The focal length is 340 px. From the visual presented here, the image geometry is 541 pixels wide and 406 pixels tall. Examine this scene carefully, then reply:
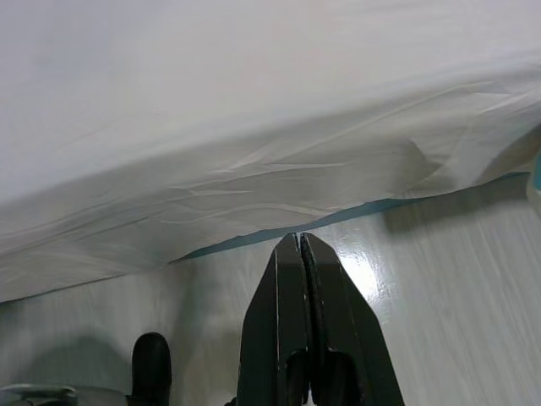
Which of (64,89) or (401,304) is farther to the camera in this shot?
(401,304)

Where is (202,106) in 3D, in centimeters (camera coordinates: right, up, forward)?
(-5.3, 7.3, 27.0)

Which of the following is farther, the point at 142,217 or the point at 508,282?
the point at 508,282

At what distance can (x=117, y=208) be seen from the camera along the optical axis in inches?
11.62

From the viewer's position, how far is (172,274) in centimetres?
67.6

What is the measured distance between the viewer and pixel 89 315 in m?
0.661

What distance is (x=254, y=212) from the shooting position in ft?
1.258

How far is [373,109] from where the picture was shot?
10.56 inches

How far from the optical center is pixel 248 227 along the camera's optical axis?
0.425 m

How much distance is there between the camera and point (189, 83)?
0.276 m

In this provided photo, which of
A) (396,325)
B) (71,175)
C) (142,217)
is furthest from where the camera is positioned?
(396,325)

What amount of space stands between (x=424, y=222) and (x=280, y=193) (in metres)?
0.450

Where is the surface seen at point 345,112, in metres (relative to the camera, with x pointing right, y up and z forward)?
(0.059, 0.068, 0.268)

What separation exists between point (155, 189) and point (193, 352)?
0.464 m

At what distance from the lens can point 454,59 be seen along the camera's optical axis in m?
0.269

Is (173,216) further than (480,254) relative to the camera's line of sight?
No

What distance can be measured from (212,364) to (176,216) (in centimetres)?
41.2

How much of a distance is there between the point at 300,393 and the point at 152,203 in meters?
0.256

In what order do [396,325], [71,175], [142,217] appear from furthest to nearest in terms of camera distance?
[396,325] > [142,217] > [71,175]

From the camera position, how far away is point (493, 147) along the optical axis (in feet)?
1.141

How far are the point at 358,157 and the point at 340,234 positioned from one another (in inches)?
14.92

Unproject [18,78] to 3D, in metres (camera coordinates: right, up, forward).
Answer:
(-0.214, 0.103, 0.289)

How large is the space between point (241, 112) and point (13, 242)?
0.785 feet
